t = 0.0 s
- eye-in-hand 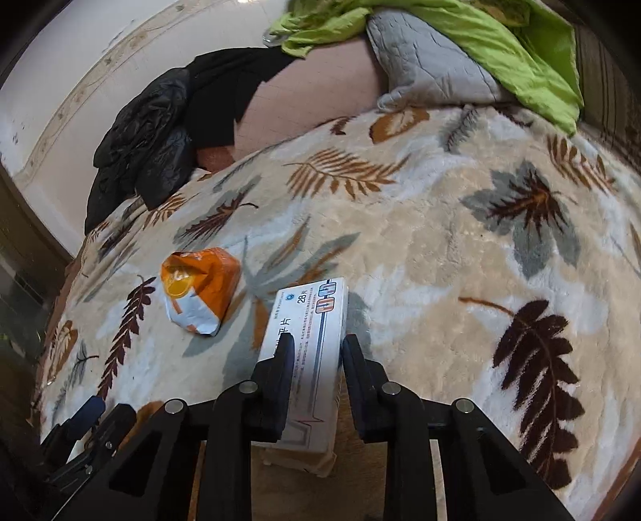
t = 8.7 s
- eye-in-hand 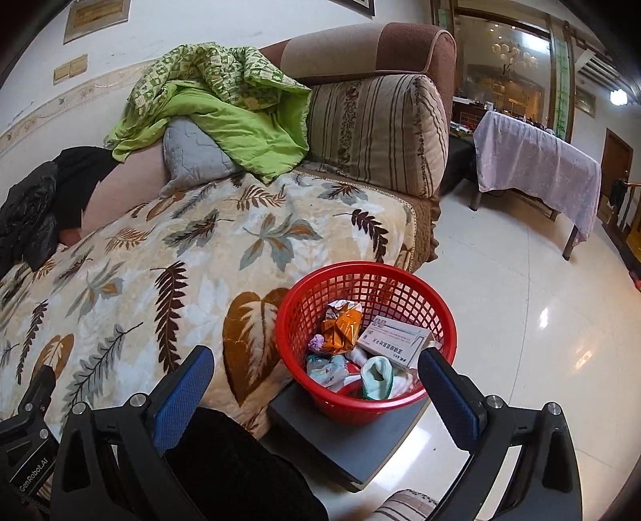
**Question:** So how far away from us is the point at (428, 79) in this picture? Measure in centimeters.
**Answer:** 40.0 cm

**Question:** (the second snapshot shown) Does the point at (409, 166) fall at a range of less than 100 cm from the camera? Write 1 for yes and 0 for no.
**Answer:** 1

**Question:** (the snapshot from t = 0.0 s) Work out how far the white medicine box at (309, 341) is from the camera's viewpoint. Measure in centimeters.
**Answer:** 12.5 cm

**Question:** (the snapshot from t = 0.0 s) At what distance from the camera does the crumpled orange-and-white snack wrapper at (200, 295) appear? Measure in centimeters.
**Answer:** 15.7 cm

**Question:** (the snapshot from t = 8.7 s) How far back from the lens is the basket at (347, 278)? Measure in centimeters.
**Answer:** 34.9 cm

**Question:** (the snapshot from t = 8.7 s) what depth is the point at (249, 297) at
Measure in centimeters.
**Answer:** 31.4 cm

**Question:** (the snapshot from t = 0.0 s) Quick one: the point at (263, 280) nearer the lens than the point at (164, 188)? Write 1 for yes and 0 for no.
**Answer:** 1

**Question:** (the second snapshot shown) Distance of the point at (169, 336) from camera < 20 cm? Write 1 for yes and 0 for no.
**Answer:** 0

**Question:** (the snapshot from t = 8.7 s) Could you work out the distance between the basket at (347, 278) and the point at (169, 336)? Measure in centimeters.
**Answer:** 25.3 cm

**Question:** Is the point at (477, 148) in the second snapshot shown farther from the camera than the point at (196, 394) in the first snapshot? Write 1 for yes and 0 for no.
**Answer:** 1

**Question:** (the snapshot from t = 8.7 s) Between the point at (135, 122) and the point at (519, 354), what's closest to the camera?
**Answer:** the point at (135, 122)

